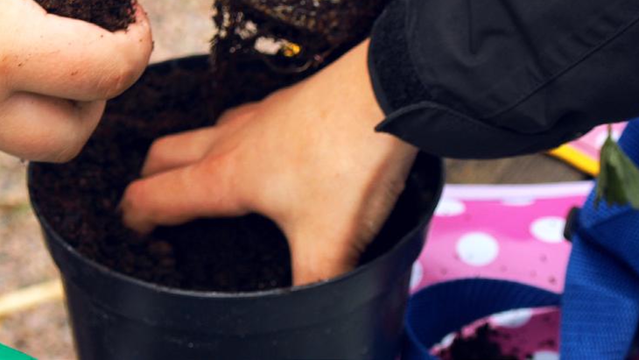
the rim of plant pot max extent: 17 cm.
